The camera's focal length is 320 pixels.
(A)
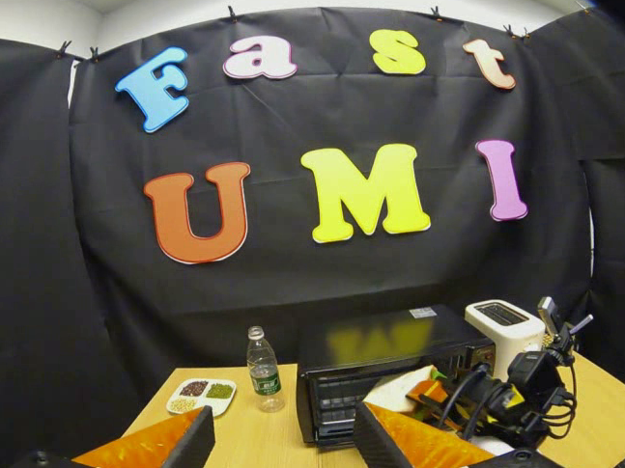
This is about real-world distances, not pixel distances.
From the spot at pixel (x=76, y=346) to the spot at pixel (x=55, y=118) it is 79.1 centimeters.
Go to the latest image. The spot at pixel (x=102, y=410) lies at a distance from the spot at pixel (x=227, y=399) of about 47.6 centimeters.
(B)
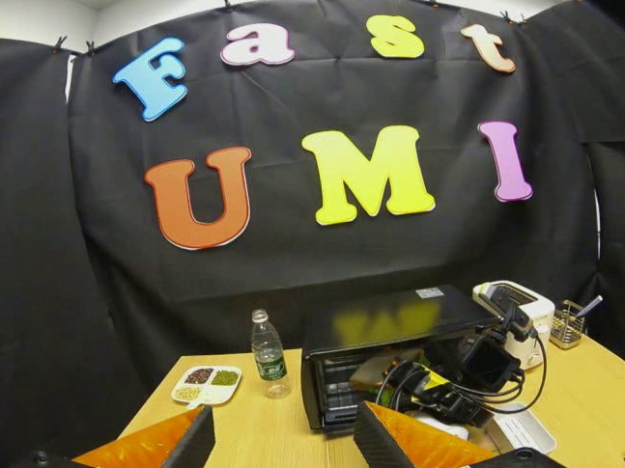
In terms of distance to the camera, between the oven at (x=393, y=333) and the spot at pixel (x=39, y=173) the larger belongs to the spot at pixel (x=39, y=173).
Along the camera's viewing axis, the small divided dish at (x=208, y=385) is 55.5 centimeters out.
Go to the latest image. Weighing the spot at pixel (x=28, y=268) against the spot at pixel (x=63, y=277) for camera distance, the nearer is the spot at pixel (x=28, y=268).
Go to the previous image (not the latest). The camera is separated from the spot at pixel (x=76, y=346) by 60.7 centimeters.
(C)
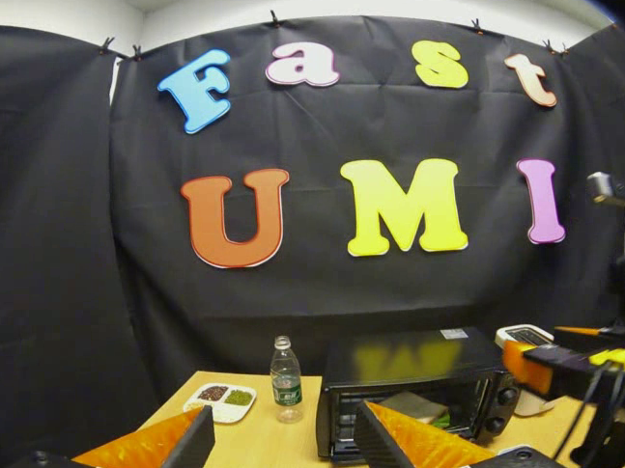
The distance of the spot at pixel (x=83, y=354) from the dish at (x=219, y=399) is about 41.9 centimeters.
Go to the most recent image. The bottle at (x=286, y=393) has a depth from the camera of 51.6 centimeters.
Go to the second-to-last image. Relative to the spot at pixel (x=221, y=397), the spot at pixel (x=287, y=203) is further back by 28.5 centimeters.
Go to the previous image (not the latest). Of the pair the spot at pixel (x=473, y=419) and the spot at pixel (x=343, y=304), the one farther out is the spot at pixel (x=343, y=304).
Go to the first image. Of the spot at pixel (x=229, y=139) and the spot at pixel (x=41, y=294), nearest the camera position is the spot at pixel (x=41, y=294).
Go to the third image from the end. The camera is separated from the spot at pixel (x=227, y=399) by 54.7 centimeters.
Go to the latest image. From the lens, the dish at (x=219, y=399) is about 55.5 centimeters away.
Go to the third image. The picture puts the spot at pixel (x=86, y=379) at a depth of 57.7 centimeters.
